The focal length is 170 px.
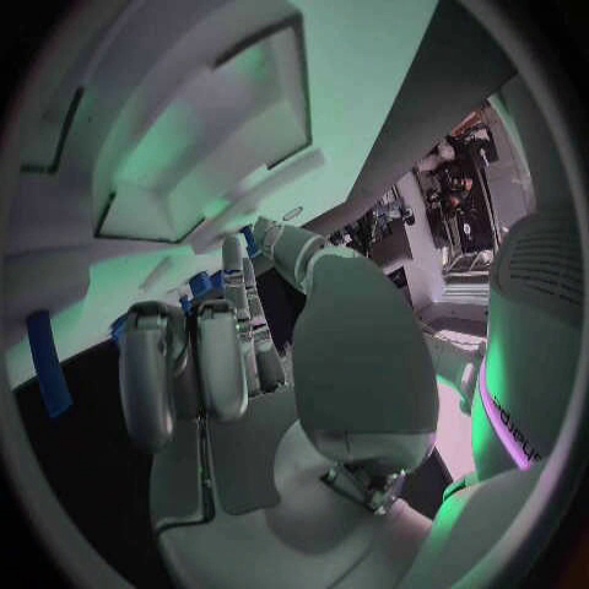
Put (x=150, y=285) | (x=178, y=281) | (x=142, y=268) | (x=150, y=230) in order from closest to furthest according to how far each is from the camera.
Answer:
(x=150, y=230)
(x=142, y=268)
(x=150, y=285)
(x=178, y=281)

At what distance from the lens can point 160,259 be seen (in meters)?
0.10

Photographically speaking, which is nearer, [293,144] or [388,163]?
[293,144]

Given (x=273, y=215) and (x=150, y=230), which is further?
(x=273, y=215)

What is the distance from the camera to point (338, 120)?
0.07 m

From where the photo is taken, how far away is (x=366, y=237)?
66.4 centimetres

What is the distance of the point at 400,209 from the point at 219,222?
1.73m

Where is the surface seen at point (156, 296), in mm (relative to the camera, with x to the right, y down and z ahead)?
(-154, 2, 154)

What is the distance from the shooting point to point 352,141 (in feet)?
0.30

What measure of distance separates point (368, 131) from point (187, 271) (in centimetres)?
18.4

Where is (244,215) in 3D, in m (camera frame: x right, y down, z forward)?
(-0.032, -0.044, 0.109)

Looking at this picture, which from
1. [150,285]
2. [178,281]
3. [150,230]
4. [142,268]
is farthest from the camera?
[178,281]

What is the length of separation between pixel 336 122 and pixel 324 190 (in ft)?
0.29

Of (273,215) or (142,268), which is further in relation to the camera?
(273,215)

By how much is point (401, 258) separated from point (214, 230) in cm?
161.6

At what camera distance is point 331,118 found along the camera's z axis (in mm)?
64

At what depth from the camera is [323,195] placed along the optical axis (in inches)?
6.65

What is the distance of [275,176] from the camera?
92 mm

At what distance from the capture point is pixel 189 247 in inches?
4.32

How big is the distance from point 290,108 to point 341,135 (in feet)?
0.23

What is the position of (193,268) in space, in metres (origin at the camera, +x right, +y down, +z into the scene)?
(-0.096, -0.021, 0.147)

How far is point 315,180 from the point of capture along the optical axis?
0.412 ft

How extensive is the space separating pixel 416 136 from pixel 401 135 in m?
0.03
